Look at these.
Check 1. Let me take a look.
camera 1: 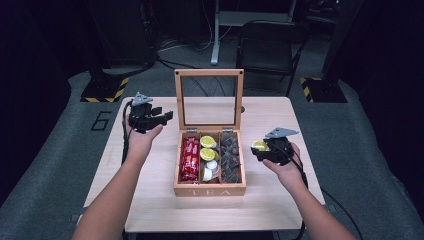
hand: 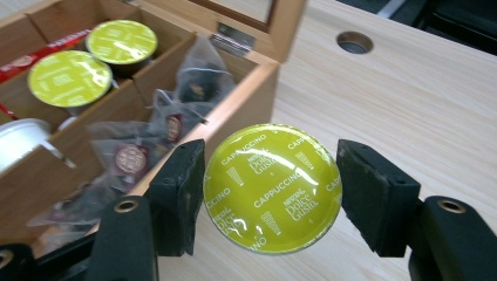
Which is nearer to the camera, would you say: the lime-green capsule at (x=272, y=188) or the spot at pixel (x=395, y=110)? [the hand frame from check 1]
lime-green capsule at (x=272, y=188)
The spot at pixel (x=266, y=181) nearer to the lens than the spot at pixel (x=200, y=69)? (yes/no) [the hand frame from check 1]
Yes
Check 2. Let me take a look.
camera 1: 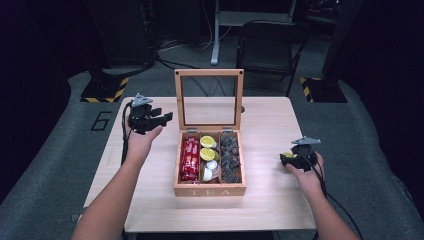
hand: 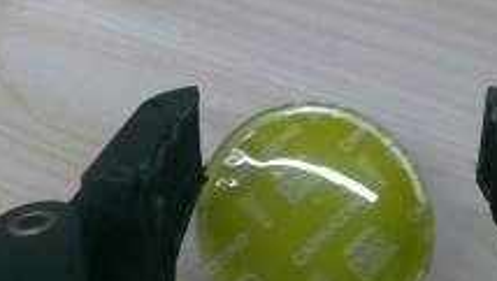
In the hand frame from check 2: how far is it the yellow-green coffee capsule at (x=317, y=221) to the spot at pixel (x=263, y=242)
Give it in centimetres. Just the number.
1.0
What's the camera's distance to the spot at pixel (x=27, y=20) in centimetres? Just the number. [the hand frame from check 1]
23.0
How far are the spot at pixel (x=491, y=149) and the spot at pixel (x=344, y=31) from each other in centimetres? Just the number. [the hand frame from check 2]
8.9
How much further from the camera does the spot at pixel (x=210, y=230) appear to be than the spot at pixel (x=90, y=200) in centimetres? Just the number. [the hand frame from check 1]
2.8
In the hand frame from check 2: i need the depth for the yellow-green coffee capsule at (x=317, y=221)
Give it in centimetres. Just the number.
8.9
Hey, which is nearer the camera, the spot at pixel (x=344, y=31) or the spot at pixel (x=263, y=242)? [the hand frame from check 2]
spot at pixel (x=263, y=242)
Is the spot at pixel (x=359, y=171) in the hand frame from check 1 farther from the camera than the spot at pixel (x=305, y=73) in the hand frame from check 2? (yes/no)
No
